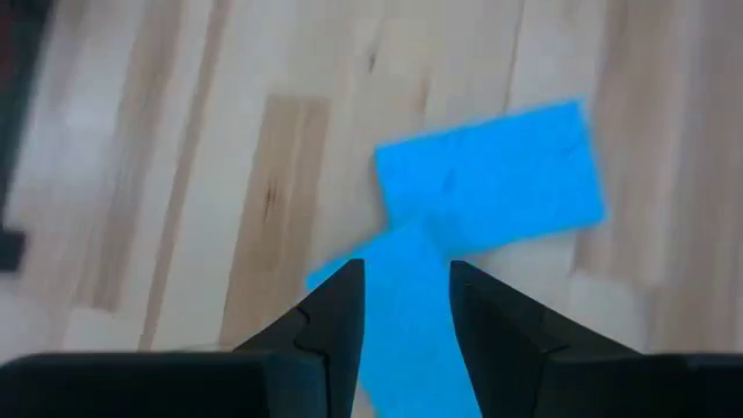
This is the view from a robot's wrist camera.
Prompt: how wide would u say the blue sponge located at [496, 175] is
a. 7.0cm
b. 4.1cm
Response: a

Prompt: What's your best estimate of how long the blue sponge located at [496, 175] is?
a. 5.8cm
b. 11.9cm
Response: b

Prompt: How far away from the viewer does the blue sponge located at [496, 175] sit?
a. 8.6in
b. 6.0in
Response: a

